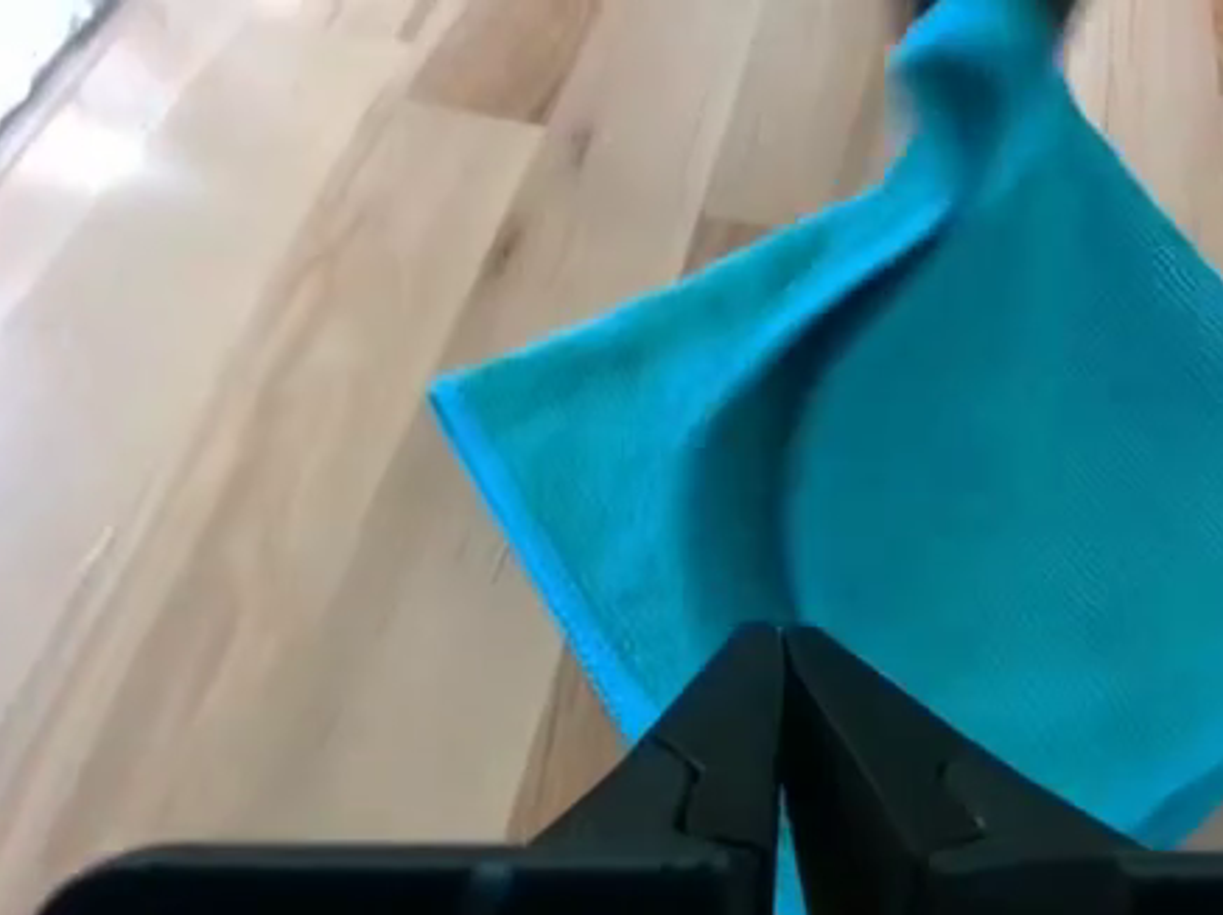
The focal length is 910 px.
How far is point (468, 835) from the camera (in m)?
0.145
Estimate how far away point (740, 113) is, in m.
0.234
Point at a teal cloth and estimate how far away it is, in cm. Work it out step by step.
Pixel: (950, 435)
Endpoints: (764, 241), (1201, 816)
Size in the image = √((1201 − 764)² + (816 − 241)²) = 722 px
Real size ≈ 14.2 cm
Depth = focal length × real size ÷ size in the image = 910 × 14.2 ÷ 722 = 17.9 cm
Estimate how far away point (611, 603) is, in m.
0.164
